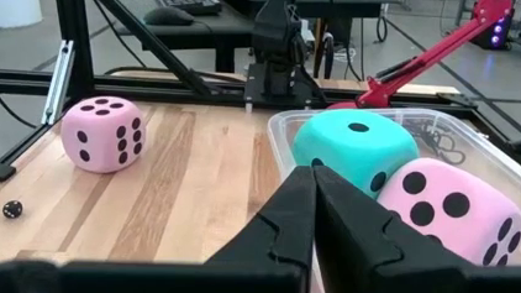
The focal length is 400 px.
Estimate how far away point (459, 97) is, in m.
0.805
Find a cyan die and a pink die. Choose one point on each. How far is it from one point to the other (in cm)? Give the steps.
Cyan die: pixel (352, 141), depth ~ 30.6 cm
Pink die: pixel (442, 199), depth ~ 26.8 cm
Gap across the image ~ 6.4 cm
Depth gap = 30.6 - 26.8 = 3.8 cm
Straight-line distance = sqrt(gap across the image**2 + depth gap**2) = sqrt(6.4**2 + 3.8**2) = 7.4 cm
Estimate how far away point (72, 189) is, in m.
0.489
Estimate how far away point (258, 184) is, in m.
0.527
